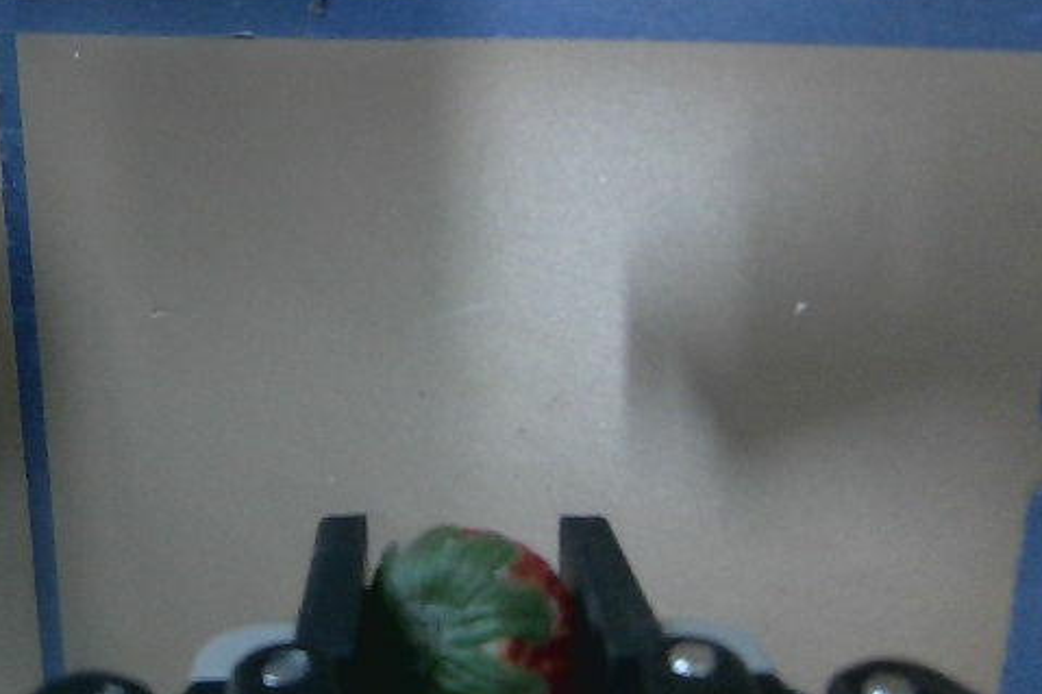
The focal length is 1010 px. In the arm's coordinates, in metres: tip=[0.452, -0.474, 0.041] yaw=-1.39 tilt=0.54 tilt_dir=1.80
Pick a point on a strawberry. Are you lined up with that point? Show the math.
Strawberry: pixel (466, 614)
Where the gripper would land: (462, 579)
Gap right in the picture ~ 0.011 m
Gap up in the picture ~ 0.007 m, ignoring height (the point only appears below the landing spot because of the viewpoint)
Picture right, in the arm's axes = (cos(yaw), sin(yaw)) = (cos(-1.39), sin(-1.39)) = (0.180, -0.984)
Picture up, in the arm's axes = (-sin(yaw), cos(yaw)) = (0.984, 0.180)
Move = gap right * picture right + gap up * picture up = 0.011 * (0.180, -0.984) + 0.007 * (0.984, 0.180) = (0.009, -0.010) m
New position = tip + move = (0.452, -0.474) + (0.009, -0.010) = (0.461, -0.484) m
Length of the move = sqrt(0.009**2 + (-0.010)**2) = 0.013 m
Lined up (within 0.02 m)? 0.013 < 0.02, so yes
